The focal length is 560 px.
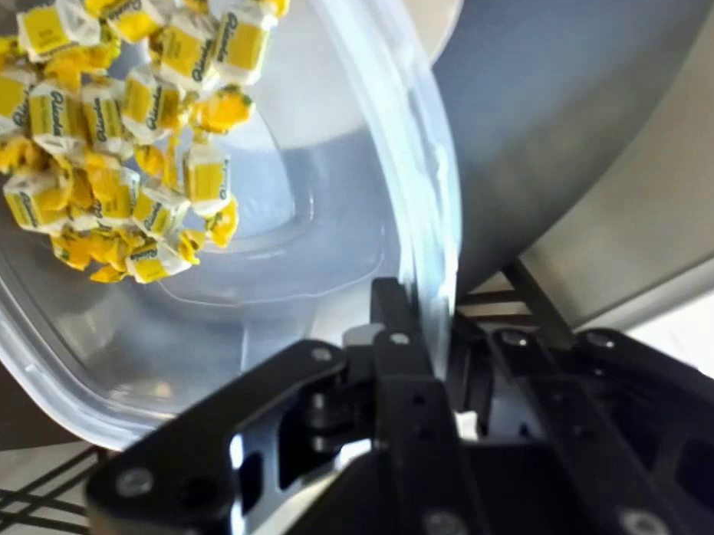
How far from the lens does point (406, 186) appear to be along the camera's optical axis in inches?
5.55

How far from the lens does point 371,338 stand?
14.1cm

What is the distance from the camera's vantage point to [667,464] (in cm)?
10.9

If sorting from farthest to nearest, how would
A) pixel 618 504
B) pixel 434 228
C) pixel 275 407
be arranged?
pixel 434 228 → pixel 275 407 → pixel 618 504

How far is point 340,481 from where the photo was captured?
0.09 metres

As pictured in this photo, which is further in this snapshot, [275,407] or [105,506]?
[275,407]

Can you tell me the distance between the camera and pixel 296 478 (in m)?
0.12

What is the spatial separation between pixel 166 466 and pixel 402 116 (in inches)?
3.64

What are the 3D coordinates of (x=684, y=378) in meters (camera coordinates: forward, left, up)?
(0.120, -0.066, -0.022)

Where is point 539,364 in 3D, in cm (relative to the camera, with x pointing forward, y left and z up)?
(12.3, -3.8, -2.1)

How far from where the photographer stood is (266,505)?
105 millimetres

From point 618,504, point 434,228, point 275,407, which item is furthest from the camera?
point 434,228

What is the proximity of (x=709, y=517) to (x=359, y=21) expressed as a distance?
0.11 meters

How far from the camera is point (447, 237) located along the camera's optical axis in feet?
0.47

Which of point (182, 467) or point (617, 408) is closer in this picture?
point (182, 467)

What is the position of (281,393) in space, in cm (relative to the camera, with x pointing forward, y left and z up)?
(10.8, 1.5, -2.4)

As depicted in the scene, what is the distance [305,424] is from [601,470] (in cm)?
6.0

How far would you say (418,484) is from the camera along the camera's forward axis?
3.08 inches

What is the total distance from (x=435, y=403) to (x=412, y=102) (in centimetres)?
7.1

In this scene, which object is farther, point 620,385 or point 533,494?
point 620,385

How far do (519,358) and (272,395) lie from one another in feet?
0.18

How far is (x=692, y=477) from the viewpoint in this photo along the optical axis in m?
0.11
